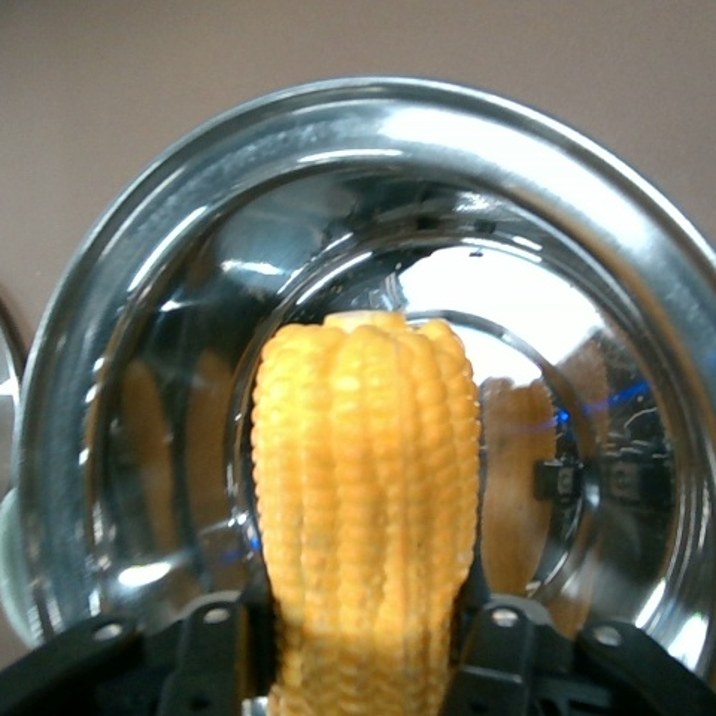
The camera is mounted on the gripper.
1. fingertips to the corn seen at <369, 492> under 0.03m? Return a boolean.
false
